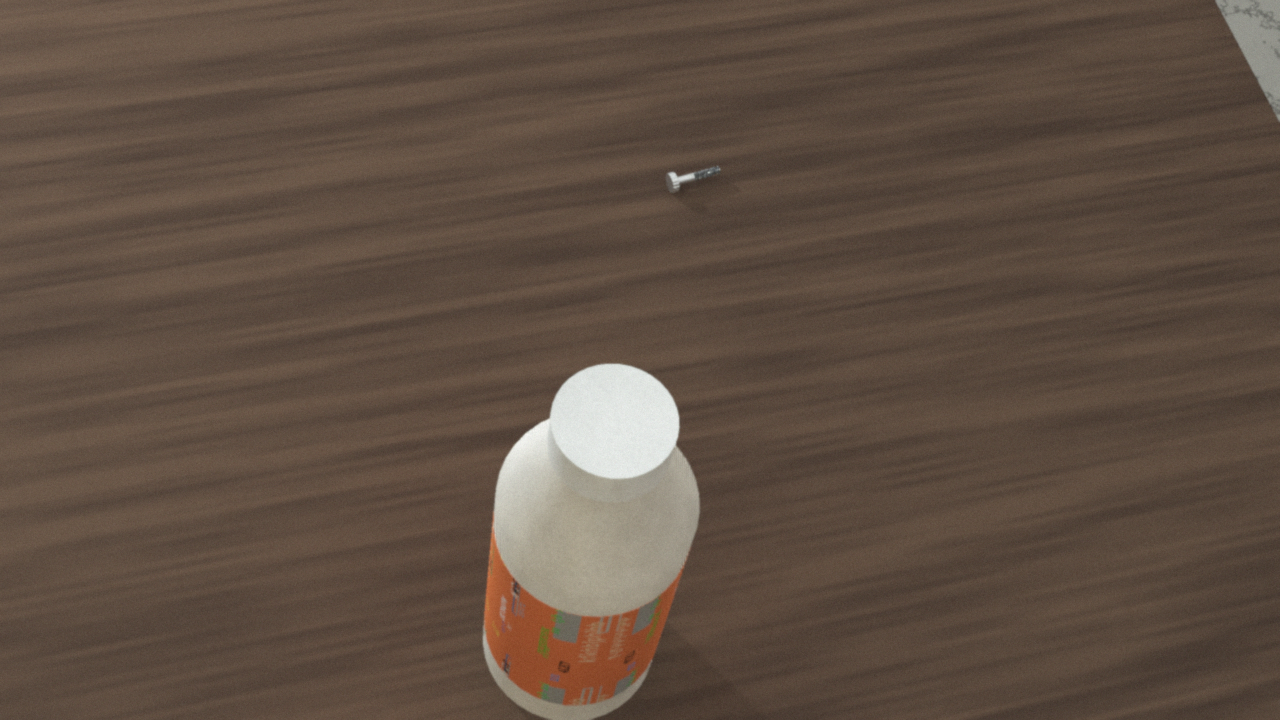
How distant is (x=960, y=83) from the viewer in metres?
0.65

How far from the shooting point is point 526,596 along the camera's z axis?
44.2 centimetres

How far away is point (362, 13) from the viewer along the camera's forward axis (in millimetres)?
634

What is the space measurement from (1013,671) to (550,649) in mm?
158

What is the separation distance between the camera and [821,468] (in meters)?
0.56

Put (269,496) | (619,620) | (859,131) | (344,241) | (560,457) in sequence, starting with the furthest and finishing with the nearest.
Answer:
(859,131), (344,241), (269,496), (619,620), (560,457)

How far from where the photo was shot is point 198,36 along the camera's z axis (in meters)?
0.62

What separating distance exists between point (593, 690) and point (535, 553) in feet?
0.26

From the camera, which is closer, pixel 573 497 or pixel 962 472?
pixel 573 497

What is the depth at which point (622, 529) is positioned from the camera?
0.41 m

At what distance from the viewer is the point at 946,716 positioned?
0.53m

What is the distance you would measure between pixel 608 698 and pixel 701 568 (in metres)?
0.06

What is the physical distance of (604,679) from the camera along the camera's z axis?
482mm

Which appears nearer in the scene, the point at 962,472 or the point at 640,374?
the point at 640,374

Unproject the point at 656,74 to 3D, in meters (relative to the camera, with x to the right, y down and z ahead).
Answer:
(0.006, -0.105, 0.635)

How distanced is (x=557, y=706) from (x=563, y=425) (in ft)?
0.43

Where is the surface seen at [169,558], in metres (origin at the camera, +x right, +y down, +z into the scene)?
(-0.142, 0.060, 0.522)
